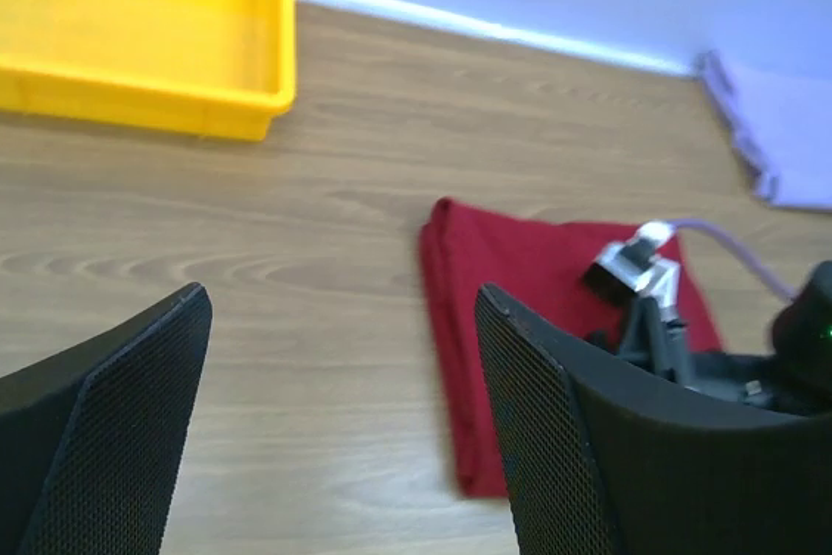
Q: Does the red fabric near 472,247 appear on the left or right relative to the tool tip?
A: Right
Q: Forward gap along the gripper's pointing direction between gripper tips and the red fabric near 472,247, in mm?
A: Approx. 195 millimeters
